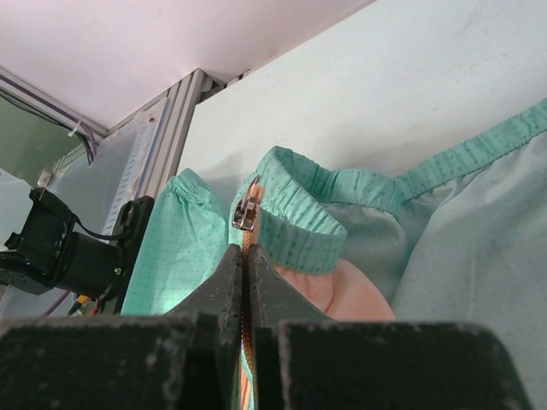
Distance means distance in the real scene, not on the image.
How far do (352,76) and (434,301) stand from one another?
0.202 meters

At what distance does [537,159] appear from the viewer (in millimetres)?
188

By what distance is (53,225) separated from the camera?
33.9 centimetres

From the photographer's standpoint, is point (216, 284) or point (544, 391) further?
point (544, 391)

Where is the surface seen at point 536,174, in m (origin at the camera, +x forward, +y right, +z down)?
(0.185, 0.126, -0.015)

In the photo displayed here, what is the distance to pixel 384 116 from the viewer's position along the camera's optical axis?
272mm

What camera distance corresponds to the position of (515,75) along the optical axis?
221 mm

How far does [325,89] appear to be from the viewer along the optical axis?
13.01 inches

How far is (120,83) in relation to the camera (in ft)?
1.915

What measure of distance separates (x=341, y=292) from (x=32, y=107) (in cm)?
66.2

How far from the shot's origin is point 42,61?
557 millimetres

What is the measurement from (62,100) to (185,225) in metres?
0.446

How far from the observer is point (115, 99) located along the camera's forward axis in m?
0.619

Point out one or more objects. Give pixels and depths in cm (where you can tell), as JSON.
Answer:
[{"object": "elastic hem", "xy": [309, 231]}, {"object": "metal slider", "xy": [247, 207], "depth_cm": 13.9}]

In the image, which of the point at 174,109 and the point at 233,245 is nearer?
the point at 233,245

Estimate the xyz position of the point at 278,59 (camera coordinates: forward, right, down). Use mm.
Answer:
(408, 5, -161)

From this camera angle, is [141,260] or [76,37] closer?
[141,260]

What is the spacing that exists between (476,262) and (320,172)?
103 mm
